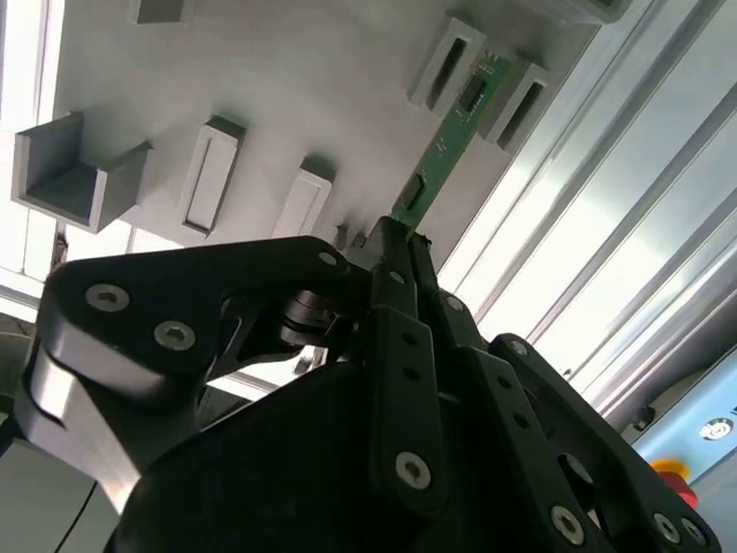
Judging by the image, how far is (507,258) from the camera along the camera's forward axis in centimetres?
25.7

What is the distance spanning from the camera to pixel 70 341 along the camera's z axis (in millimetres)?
67

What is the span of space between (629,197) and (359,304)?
188 mm

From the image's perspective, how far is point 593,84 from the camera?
208mm

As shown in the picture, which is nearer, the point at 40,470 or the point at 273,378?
the point at 273,378

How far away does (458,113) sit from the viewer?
15.9 centimetres

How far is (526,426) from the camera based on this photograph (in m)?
0.08

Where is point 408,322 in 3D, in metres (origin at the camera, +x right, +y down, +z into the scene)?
(0.009, 0.011, 0.100)

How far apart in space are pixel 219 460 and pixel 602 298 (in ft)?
0.86

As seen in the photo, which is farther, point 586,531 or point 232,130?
point 232,130

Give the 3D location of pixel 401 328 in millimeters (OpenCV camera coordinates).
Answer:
(7, 12, 96)

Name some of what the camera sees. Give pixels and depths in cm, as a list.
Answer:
- grey tray [288,80]: 20.4 cm

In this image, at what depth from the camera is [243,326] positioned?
3.91 inches

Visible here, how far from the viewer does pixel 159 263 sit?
0.282 ft

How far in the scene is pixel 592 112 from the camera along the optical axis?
0.21 meters

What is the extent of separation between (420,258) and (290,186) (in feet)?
0.35

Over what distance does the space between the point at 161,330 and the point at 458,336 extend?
0.227 ft

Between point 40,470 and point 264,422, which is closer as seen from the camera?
point 264,422
